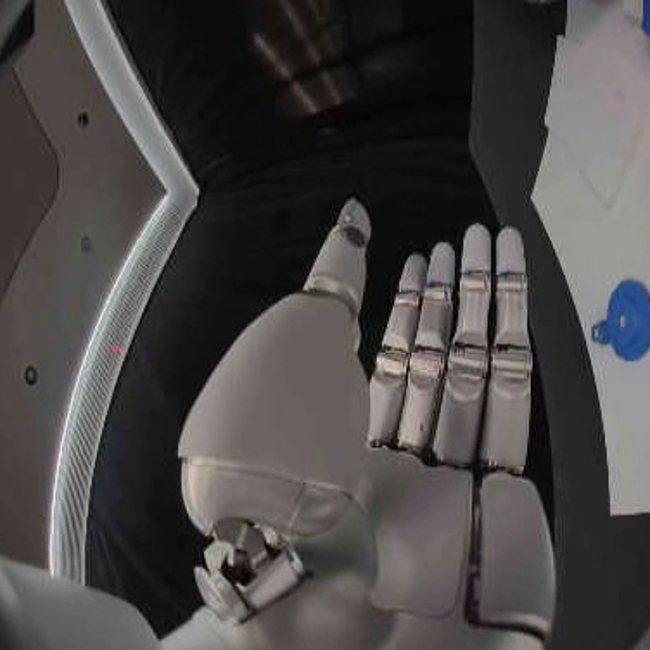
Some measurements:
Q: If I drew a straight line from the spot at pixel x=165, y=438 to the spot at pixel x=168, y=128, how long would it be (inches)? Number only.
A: 54.3
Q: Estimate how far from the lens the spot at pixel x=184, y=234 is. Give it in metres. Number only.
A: 1.340
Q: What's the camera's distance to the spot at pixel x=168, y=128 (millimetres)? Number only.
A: 1071
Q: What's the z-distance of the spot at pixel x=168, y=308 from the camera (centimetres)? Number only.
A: 115.4
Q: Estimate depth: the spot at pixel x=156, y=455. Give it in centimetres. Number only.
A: 89.3
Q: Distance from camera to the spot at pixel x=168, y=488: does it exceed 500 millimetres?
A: yep
